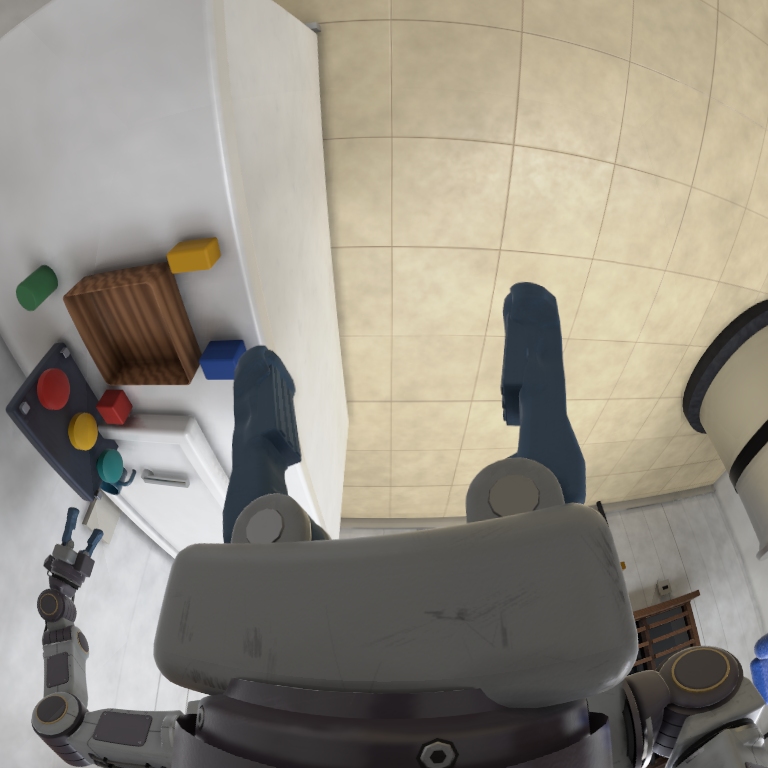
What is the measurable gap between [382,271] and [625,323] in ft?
3.737

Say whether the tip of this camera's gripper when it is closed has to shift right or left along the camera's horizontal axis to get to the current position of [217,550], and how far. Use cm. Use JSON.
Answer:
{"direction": "left", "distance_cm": 3.0}

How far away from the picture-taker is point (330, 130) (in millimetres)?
1009

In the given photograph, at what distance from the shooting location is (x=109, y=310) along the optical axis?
48.7 centimetres

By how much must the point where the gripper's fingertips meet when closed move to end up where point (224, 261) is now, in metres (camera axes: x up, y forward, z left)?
(0.146, 0.326, 0.211)

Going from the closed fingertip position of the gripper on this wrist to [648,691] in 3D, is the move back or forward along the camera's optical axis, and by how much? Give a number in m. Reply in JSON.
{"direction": "forward", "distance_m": 0.062}

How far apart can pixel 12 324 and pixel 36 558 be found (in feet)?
1.766

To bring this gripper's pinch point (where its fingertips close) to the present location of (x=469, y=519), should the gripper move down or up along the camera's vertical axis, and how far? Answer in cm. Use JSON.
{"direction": "down", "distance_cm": 3.8}

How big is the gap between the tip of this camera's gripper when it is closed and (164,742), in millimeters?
453

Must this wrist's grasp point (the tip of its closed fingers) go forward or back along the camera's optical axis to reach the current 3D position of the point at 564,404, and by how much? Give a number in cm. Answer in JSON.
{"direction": "back", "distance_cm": 4.7}

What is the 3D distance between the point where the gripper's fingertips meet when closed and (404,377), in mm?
1622

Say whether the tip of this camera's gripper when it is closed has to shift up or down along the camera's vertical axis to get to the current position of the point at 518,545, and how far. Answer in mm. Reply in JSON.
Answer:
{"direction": "down", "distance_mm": 35}

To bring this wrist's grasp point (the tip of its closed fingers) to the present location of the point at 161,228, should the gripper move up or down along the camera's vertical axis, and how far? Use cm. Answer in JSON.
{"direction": "up", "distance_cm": 18.9}

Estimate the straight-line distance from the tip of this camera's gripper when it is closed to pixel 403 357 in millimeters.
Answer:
1543

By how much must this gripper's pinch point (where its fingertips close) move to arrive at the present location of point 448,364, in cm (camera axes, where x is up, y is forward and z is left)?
(7.3, 156.2, -28.8)

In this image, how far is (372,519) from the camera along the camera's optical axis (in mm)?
2719

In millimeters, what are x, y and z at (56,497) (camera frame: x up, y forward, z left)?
(-283, 665, 816)

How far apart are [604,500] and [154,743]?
10.694ft

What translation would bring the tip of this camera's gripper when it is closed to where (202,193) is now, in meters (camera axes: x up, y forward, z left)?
(0.216, 0.260, 0.222)

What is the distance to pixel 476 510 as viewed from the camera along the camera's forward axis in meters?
0.063
